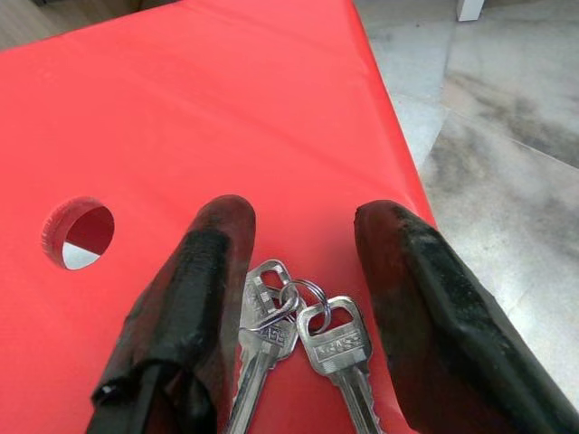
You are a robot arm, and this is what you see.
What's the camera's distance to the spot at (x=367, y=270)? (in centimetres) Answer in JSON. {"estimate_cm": 9.1}
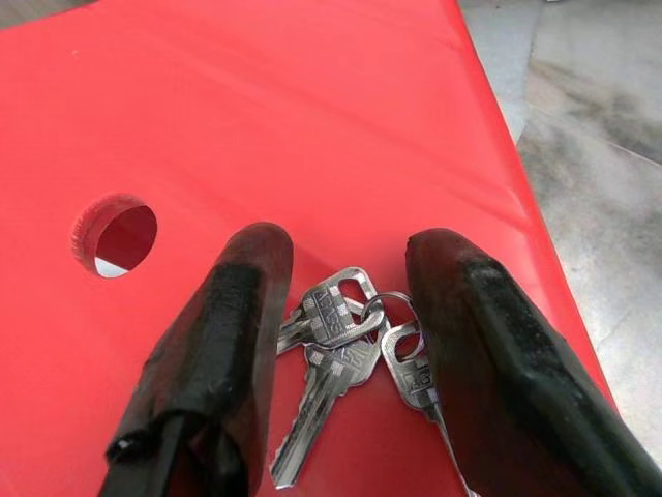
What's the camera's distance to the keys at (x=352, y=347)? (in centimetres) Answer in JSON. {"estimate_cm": 10.0}
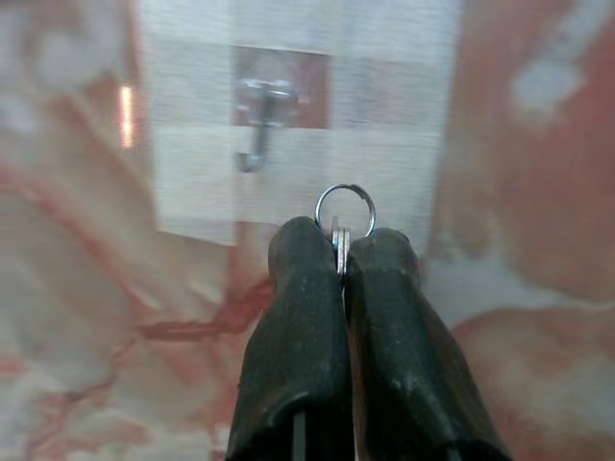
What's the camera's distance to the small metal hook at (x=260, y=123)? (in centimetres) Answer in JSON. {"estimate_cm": 11.8}
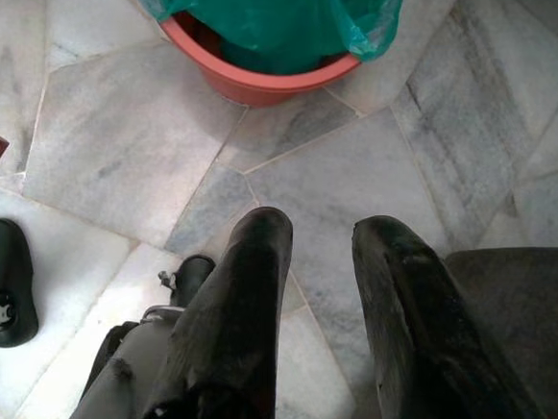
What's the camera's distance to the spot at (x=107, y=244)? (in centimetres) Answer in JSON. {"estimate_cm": 62.1}
